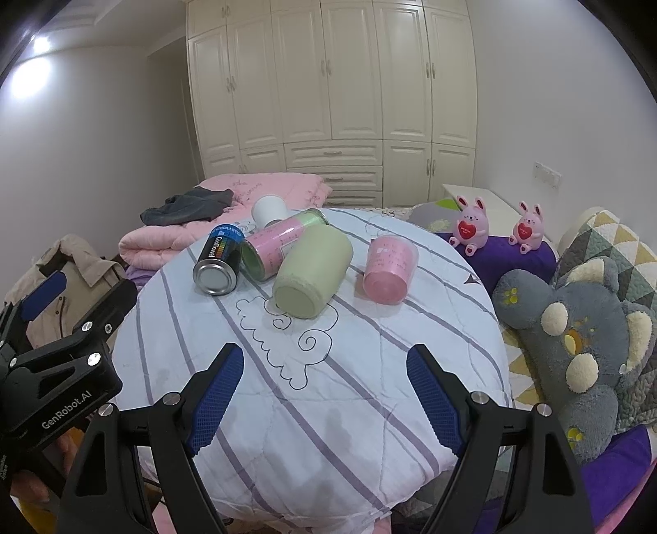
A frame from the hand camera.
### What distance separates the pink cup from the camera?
277 millimetres or so.

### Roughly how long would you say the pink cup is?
86 millimetres, roughly.

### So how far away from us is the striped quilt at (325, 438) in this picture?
I'd estimate 176 millimetres.

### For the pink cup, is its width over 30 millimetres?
Yes

